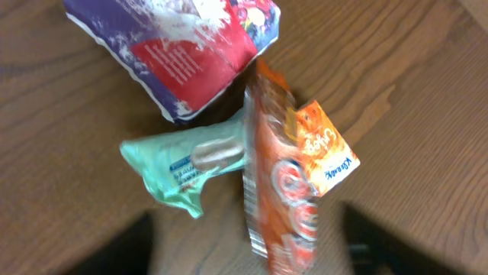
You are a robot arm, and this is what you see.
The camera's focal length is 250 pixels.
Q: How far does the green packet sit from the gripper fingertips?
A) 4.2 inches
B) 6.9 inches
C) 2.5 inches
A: A
